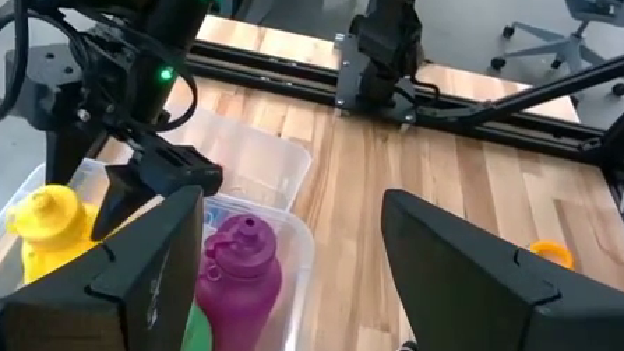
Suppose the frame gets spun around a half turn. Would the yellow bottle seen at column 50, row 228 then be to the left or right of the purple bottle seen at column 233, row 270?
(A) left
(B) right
(B) right
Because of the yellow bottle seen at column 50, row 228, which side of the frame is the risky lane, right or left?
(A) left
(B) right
(A) left
